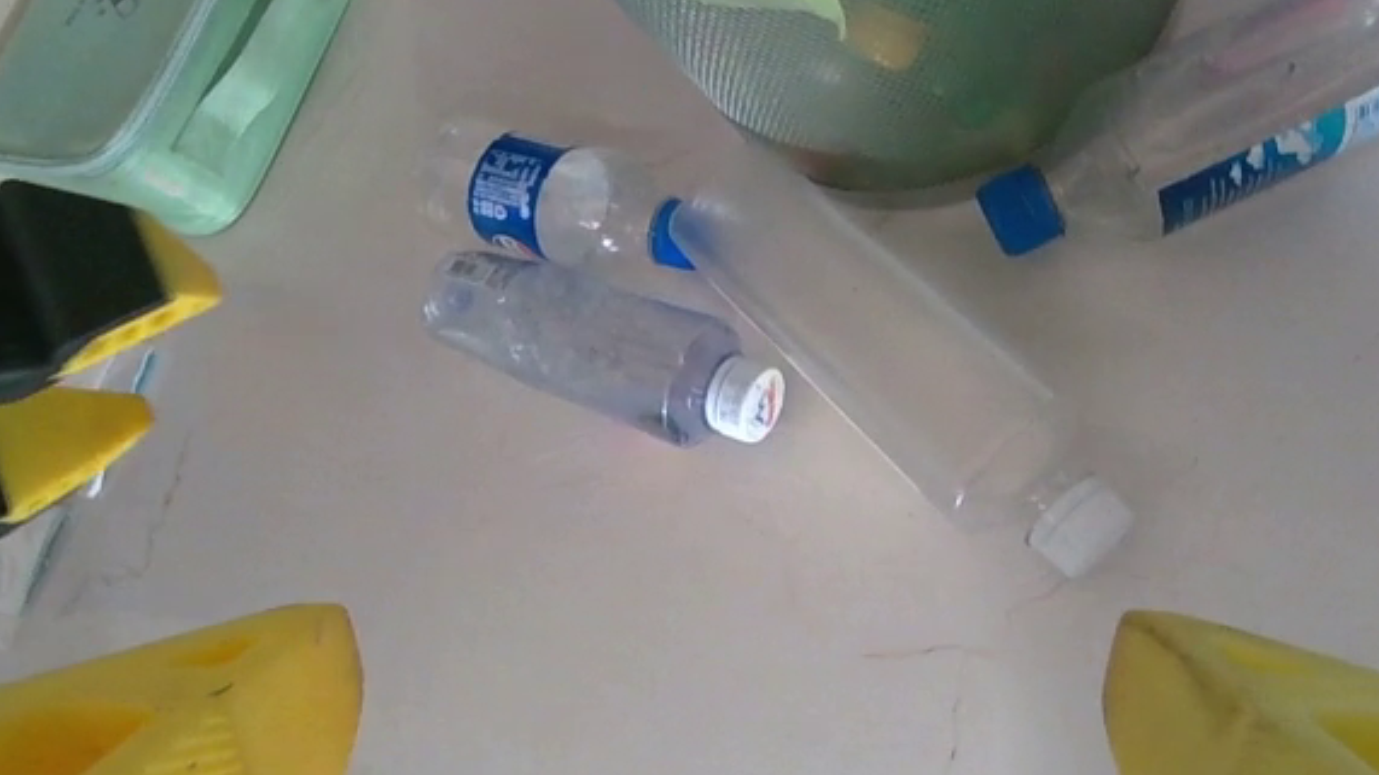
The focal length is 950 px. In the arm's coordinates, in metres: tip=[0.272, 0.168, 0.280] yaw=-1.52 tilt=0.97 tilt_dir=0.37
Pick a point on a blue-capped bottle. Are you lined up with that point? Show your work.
Blue-capped bottle: pixel (1269, 92)
Spot straight below the gripper: (1055, 726)
Gap right in the image ≈ 0.099 m
Gap up in the image ≈ 0.190 m
Image right, in the arm's axes = (cos(yaw), sin(yaw)) = (cos(-1.52), sin(-1.52)) = (0.051, -0.999)
Image up, in the arm's axes = (-sin(yaw), cos(yaw)) = (0.999, 0.051)
Move = gap right * image right + gap up * image up = 0.099 * (0.051, -0.999) + 0.190 * (0.999, 0.051) = (0.195, -0.089) m
Goal = tip + move = (0.272, 0.168) + (0.195, -0.089) = (0.467, 0.079) m
Distance to move = sqrt(0.195^2 + (-0.089)^2) = 0.214 m
Lined up (within 0.02 m)? 0.214 >= 0.02, so no
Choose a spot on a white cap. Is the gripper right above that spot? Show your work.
White cap: pixel (742, 401)
Spot straight below the gripper: (1055, 726)
Gap right in the image ≈ -0.094 m
Gap up in the image ≈ 0.113 m
Image right, in the arm's axes = (cos(yaw), sin(yaw)) = (cos(-1.52), sin(-1.52)) = (0.051, -0.999)
Image up, in the arm's axes = (-sin(yaw), cos(yaw)) = (0.999, 0.051)
Move = gap right * image right + gap up * image up = -0.094 * (0.051, -0.999) + 0.113 * (0.999, 0.051) = (0.108, 0.100) m
Goal = tip + move = (0.272, 0.168) + (0.108, 0.100) = (0.380, 0.268) m
Distance to move = sqrt(0.108^2 + 0.100^2) = 0.147 m
Lined up (within 0.02 m)? 0.147 >= 0.02, so no
